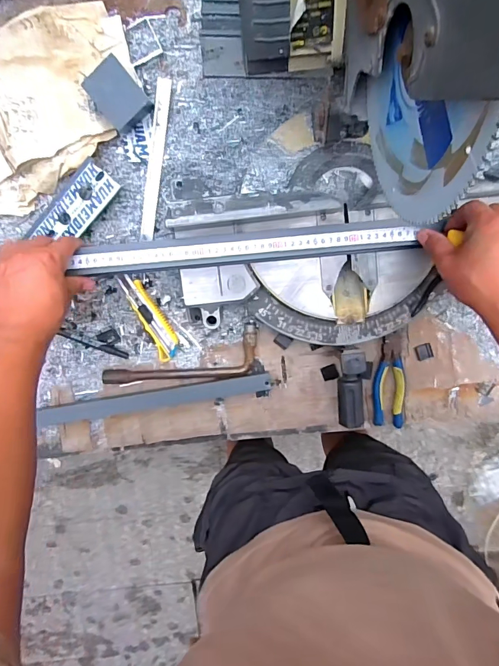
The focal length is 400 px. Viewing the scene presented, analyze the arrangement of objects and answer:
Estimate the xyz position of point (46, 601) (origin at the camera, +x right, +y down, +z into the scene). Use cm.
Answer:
(-79.9, 105.8, 157.9)

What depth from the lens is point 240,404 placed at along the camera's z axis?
66.8cm

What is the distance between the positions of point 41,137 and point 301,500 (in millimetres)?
675

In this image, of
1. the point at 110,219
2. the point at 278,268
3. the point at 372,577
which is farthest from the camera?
the point at 110,219

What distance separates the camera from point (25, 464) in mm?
361

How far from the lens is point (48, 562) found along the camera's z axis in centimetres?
156.8

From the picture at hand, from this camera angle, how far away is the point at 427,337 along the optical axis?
2.174 feet

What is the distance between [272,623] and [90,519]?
4.524 feet

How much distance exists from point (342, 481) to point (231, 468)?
0.781 feet

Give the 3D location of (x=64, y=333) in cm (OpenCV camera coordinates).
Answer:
(-29.7, 0.1, 64.3)

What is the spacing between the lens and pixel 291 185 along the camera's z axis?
21.04 inches

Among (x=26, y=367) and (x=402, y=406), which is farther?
(x=402, y=406)

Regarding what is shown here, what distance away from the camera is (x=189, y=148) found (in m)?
0.60

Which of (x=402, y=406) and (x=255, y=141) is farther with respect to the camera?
(x=402, y=406)

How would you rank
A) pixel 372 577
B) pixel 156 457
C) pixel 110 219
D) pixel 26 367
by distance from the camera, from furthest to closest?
pixel 156 457
pixel 110 219
pixel 26 367
pixel 372 577

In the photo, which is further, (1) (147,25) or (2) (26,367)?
(1) (147,25)

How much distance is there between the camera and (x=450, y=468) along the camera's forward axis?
1469mm

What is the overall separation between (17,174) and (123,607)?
5.251 feet

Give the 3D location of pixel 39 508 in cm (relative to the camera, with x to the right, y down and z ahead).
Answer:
(-79.2, 66.2, 151.0)

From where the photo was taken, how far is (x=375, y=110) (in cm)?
40.1

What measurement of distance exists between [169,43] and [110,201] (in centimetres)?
23.9

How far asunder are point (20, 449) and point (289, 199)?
15.50 inches

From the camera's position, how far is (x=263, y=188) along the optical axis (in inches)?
21.14
